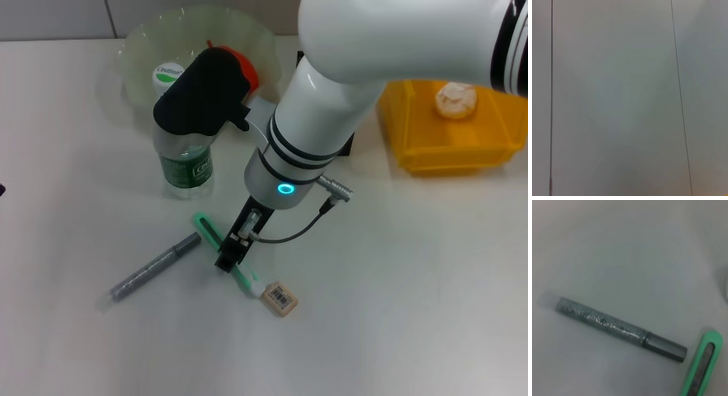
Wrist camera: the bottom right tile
(1) Please tell me how long the glue stick located at 615,326 is. No need to be exact.
Solution: It comes to about 114 mm.
(2) To grasp the glue stick located at 615,326, what opening width is needed? No need to be exact.
Solution: My estimate is 14 mm.
(3) What's the straight distance from the art knife located at 701,364 over to the glue stick located at 615,326? No need to be exact.
Solution: I get 73 mm.
